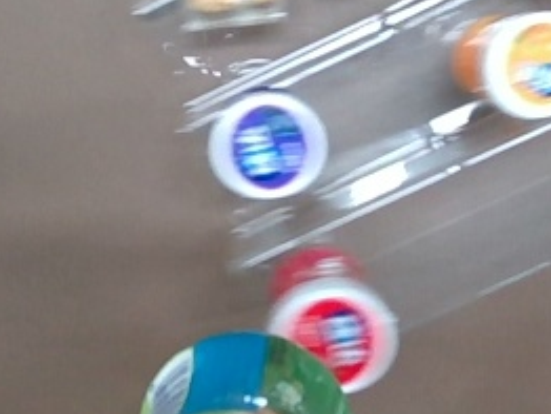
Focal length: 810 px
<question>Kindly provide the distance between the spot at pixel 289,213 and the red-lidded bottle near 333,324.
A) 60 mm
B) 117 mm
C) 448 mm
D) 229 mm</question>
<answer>D</answer>
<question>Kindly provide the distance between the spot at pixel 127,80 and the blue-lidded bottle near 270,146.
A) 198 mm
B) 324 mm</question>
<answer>A</answer>
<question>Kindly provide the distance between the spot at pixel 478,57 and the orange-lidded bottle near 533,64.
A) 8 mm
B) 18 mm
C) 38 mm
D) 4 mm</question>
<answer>C</answer>
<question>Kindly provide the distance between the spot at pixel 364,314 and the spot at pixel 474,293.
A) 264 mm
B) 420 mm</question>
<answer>A</answer>
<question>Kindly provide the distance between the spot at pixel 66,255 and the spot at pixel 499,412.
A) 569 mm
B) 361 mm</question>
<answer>B</answer>
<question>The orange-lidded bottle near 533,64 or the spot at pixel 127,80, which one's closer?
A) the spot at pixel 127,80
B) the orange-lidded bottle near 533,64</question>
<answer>B</answer>
